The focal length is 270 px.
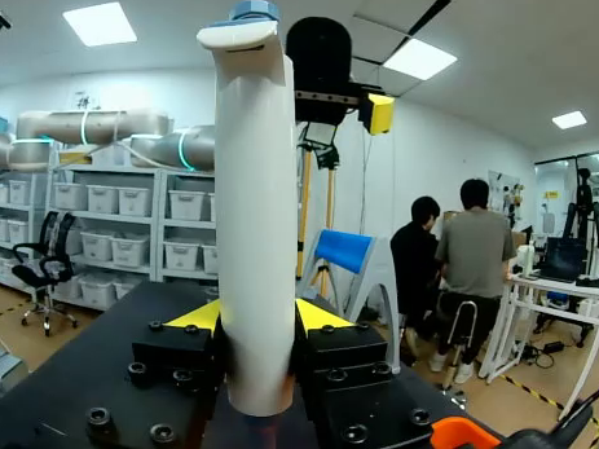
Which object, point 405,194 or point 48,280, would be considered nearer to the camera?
point 48,280

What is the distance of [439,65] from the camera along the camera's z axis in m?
2.17

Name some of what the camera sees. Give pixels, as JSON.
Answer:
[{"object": "pipette", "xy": [256, 225]}]

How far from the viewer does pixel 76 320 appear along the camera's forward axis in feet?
5.44

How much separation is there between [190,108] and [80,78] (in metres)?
1.59

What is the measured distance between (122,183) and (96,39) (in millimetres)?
1496

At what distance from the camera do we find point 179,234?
236.3cm

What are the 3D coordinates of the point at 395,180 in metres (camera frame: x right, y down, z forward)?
(1.153, -0.503, 3.100)

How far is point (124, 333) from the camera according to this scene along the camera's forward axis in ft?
1.63

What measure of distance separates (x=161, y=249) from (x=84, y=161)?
3.618 feet

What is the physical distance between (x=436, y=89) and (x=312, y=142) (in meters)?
2.00

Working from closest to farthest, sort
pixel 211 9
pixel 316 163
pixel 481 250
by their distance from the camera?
pixel 481 250, pixel 211 9, pixel 316 163

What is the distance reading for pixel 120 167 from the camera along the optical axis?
1.90 m

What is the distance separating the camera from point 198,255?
85.28 inches

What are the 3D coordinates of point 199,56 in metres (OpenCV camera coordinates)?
(-0.975, -1.721, 2.274)

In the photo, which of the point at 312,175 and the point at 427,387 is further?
the point at 312,175

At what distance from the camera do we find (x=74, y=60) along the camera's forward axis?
5.979 feet

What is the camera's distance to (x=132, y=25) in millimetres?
1568
